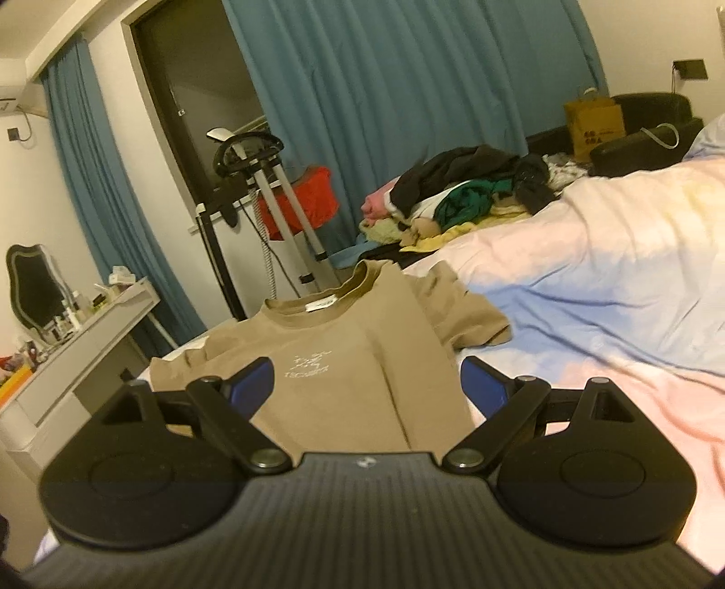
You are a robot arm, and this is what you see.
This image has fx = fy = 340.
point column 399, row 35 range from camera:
1.218 m.
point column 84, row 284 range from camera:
1.470 m.
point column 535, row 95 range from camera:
1.299 m.
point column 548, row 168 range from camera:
1.053 m.
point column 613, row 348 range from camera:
0.269 m.
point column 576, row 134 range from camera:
1.190 m.
